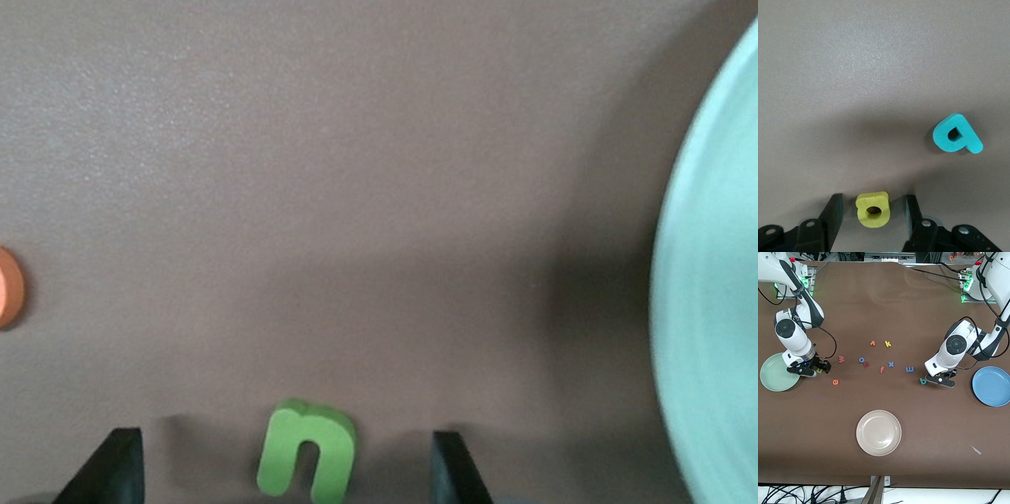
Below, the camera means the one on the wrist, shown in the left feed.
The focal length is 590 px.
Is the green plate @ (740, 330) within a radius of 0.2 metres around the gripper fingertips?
Yes

